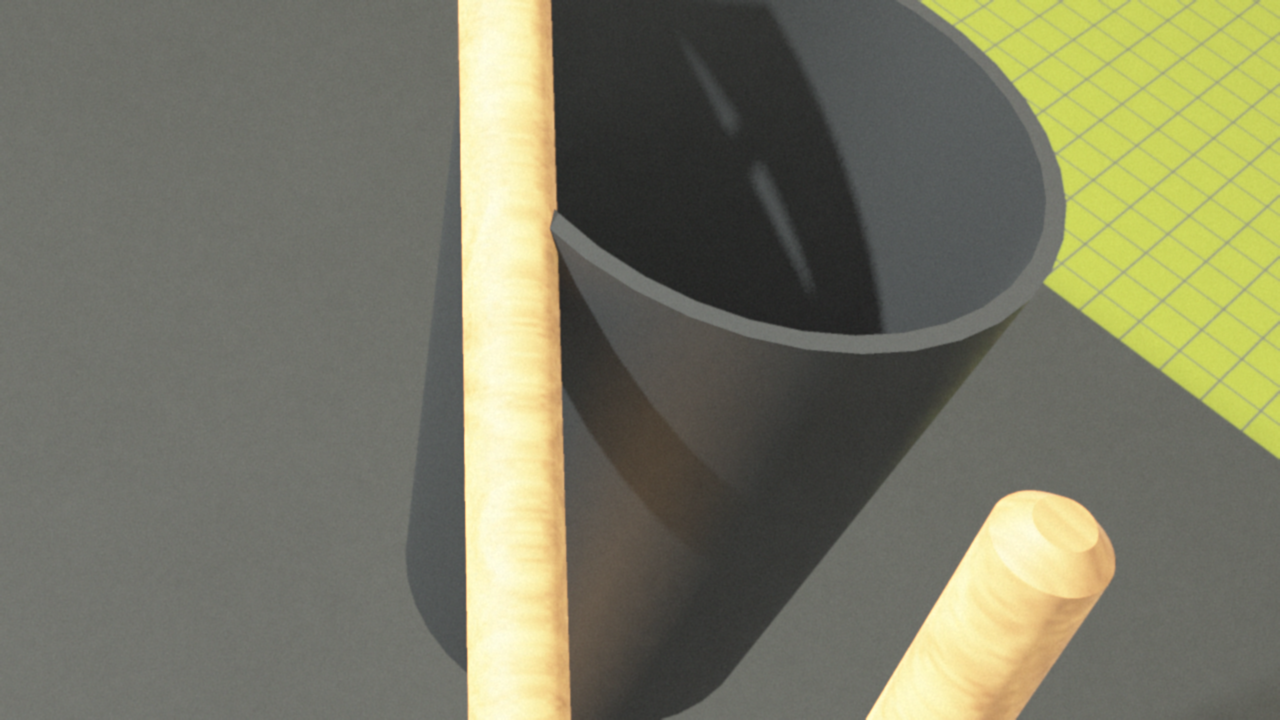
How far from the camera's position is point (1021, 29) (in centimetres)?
234.0

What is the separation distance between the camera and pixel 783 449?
0.939ft

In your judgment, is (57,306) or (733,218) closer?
(733,218)

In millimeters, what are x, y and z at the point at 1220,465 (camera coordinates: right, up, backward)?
(190, -34, -723)

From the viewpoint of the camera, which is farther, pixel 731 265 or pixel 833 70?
pixel 731 265

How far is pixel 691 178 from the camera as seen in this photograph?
34.9cm

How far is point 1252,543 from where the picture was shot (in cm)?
70.2

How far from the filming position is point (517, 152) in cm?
27.1

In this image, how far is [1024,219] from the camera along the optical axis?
306mm

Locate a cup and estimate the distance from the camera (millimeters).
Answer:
(764, 221), 351 millimeters

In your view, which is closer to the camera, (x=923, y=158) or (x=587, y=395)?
(x=587, y=395)

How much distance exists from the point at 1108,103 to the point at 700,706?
1790 millimetres

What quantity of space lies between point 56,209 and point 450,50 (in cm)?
16.1

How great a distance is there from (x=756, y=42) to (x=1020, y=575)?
0.684 feet

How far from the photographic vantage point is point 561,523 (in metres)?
0.260

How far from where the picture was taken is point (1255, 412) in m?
2.018

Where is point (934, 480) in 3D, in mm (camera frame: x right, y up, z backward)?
(91, -37, -683)

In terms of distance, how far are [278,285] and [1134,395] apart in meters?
0.284
